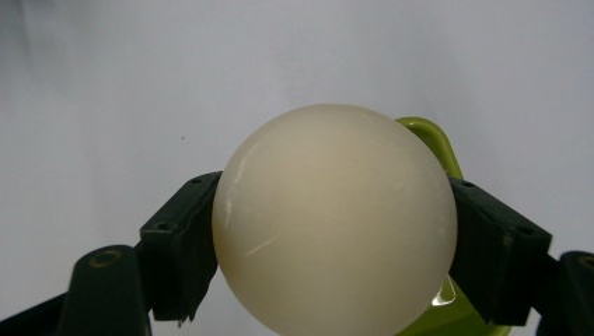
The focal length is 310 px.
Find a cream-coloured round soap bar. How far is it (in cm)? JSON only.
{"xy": [335, 209], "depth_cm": 7.3}
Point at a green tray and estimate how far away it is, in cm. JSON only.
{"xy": [453, 318], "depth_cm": 17.2}
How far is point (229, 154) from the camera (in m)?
0.207
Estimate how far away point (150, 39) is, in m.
0.223
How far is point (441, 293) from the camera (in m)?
0.182
